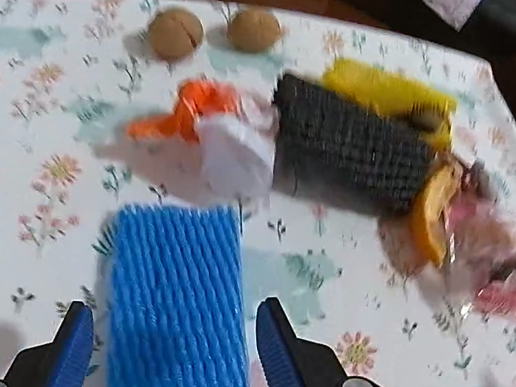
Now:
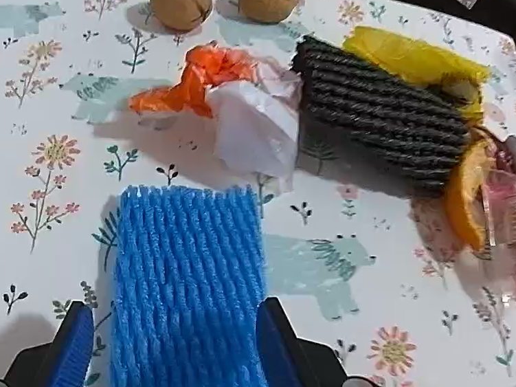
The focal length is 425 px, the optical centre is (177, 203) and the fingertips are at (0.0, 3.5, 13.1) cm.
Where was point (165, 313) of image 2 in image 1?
[155, 314]
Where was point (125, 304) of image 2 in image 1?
[120, 306]
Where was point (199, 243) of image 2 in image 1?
[185, 255]
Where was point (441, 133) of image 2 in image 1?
[407, 160]
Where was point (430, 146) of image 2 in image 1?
[396, 171]
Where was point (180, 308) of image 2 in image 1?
[168, 310]
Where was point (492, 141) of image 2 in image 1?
[458, 166]
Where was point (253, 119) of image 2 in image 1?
[235, 147]
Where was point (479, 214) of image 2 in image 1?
[441, 233]
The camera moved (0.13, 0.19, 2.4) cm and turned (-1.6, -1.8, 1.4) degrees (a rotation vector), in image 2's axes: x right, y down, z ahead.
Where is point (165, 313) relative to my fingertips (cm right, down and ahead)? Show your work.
Match in image 1: (155, 314)
Lens distortion: small
With the camera's turn undone = (155, 314) rotated by (1.6, 1.8, -1.4) degrees = (171, 302)
Disparity in y = 302 - 313 = -11 px
Pixels from centre = 302 - 203 = 99 px
Depth = (focal length · move down - pixels from centre · move ahead) / disparity = (425 · 0.19 - 99 · 2.4) / (-11) = (80.75 - 237.6) / (-11) = -156.85 / (-11) = 14.3 cm
Right of the camera = (x - centre x) · depth / focal length = (165 - 177) · 14.3 / 425 = -0.4 cm
Down from the camera = (y - centre y) · depth / focal length = (313 - 203) · 14.3 / 425 = 3.7 cm
Offset = (right, down, depth) - fingertips = (-0.4, 3.7, 14.3) - (0.0, 3.5, 13.1) = (-0.4, 0.2, 1.2) cm
Would closing now pinch that exact spot? maybe
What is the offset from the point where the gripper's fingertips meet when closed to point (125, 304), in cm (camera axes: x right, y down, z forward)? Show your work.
Match in image 1: (120, 306)
Lens distortion: small
With the camera's turn undone = (120, 306) rotated by (1.6, 1.8, -1.4) degrees = (136, 294)
Disparity in x = 136 - 125 = 11 px
Pixels from centre = 136 - 177 = -41 px
Depth = (focal length · move right - pixels from centre · move ahead) / disparity = (425 · 0.13 - (-41) · 2.4) / 11 = (55.25 - (-98.4)) / 11 = 153.65 / 11 = 14.0 cm
Right of the camera = (x - centre x) · depth / focal length = (125 - 177) · 14.0 / 425 = -1.7 cm
Down from the camera = (y - centre y) · depth / focal length = (304 - 203) · 14.0 / 425 = 3.3 cm
Offset = (right, down, depth) - fingertips = (-1.7, 3.3, 14.0) - (0.0, 3.5, 13.1) = (-1.7, -0.2, 0.9) cm
Would closing now pinch that exact spot? maybe
